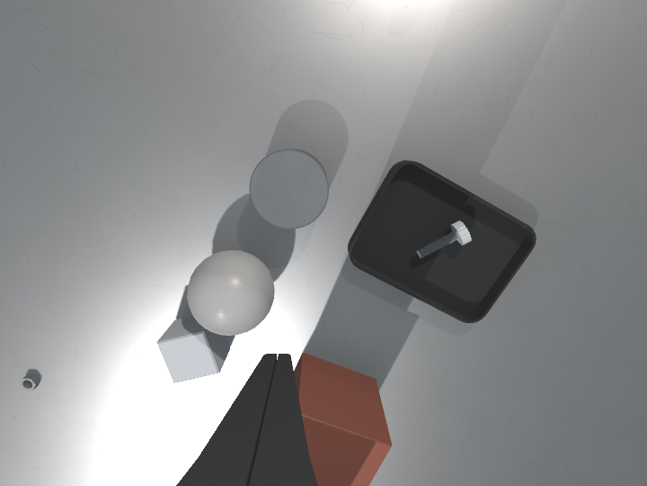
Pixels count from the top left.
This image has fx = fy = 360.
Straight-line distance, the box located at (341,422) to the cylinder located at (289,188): 178 mm.
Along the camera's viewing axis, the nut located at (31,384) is 341 mm out.
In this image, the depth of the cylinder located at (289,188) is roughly 257 mm.
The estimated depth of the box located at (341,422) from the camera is 270 mm.
